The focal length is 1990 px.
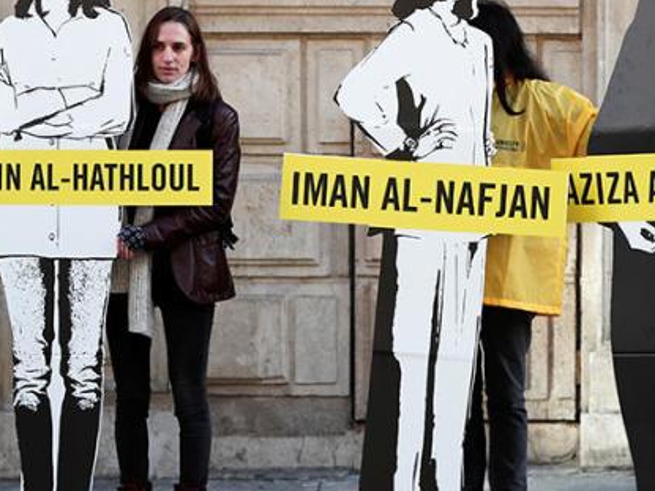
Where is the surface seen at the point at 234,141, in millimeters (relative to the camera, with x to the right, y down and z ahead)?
(-330, -369, 7038)

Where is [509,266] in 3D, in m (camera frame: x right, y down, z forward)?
(0.64, 0.07, 7.04)

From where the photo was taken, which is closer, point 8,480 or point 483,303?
point 483,303

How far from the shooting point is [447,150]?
22.2 feet

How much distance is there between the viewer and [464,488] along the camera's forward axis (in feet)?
24.4

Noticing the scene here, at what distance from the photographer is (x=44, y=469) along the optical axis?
7039 millimetres

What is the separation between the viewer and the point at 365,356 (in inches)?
353

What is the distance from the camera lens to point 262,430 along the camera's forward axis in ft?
29.5

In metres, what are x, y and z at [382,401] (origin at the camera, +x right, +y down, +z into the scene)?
(0.19, 0.55, 6.96)

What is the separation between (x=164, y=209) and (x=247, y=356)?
2035 mm

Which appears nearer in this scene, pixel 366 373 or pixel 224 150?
pixel 224 150

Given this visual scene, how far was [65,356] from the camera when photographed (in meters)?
7.01

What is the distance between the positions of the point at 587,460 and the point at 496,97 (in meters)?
2.37

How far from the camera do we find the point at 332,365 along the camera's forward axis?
8.97m

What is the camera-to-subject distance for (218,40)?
8938mm

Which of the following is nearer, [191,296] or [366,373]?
[191,296]

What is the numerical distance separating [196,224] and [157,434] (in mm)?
2206

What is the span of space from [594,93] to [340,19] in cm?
119

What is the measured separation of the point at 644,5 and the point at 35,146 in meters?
2.17

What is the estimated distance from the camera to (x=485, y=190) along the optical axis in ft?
22.2

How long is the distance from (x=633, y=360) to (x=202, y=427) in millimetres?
1531
